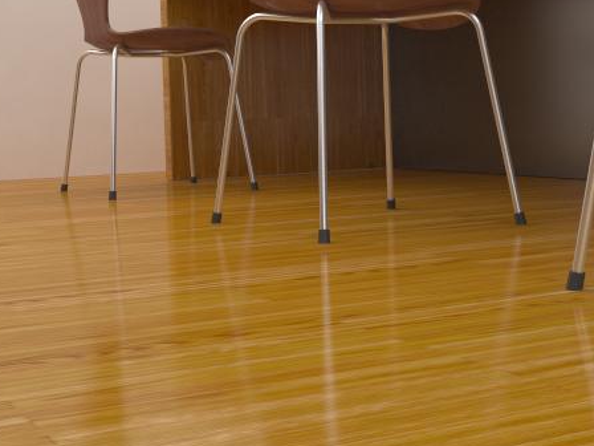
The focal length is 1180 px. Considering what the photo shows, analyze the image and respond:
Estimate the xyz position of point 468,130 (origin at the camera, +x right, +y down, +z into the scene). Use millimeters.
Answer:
(485, -260, 3294)

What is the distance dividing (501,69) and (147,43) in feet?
3.16

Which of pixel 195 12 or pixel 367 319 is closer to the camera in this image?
pixel 367 319

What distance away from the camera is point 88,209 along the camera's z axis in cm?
250

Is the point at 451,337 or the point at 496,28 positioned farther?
the point at 496,28

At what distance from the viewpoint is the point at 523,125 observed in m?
3.07

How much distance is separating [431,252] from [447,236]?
186 mm

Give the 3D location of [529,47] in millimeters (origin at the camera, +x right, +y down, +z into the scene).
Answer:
(606, -457, 3015)

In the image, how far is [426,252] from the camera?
1.57m

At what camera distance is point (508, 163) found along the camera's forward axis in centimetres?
188

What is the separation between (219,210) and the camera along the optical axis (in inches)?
81.9

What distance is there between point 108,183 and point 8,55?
66cm

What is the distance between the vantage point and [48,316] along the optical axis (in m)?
1.19

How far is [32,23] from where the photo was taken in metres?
3.74

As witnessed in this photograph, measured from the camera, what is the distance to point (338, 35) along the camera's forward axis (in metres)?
3.58

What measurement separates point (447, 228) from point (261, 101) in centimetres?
170

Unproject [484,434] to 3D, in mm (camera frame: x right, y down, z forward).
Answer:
(112, 126, 708)

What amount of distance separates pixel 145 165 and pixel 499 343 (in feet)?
10.1

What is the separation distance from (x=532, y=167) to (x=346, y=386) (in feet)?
7.53

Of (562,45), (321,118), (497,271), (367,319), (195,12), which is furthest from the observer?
(195,12)

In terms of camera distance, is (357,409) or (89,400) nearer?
(357,409)

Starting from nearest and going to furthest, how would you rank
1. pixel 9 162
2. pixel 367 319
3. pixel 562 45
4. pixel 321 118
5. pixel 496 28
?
pixel 367 319 < pixel 321 118 < pixel 562 45 < pixel 496 28 < pixel 9 162

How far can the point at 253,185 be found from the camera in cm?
289
